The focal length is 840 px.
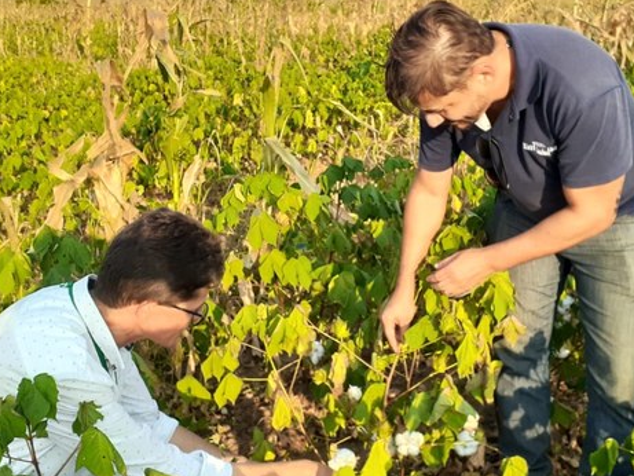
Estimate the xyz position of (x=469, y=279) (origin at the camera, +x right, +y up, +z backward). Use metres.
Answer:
(0.43, -0.12, -2.33)

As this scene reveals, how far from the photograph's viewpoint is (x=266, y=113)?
158 inches

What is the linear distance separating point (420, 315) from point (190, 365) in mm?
1055

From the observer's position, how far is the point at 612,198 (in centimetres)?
213

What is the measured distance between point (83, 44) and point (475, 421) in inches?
453

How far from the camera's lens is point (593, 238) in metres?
2.38

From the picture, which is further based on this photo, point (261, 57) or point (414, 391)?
point (261, 57)

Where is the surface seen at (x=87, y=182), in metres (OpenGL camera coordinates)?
(-1.15, 0.28, -4.29)

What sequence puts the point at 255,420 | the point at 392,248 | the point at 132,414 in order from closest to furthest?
the point at 132,414
the point at 392,248
the point at 255,420

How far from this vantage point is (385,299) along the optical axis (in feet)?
9.13

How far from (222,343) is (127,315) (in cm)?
126

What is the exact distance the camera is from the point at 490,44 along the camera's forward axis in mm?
2072

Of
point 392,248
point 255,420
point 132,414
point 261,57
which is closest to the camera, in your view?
point 132,414

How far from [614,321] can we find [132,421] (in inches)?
54.0

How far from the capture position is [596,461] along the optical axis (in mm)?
1985

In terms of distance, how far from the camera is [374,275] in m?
2.84

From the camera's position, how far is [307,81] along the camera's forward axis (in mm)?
6779

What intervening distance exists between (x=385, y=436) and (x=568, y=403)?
1364 millimetres

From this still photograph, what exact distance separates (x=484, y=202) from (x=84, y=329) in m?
1.60

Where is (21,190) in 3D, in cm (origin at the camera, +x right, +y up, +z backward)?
(-182, 30, -532)

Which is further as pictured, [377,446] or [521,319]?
[521,319]

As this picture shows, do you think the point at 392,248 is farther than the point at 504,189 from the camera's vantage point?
Yes

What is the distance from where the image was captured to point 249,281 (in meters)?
3.51
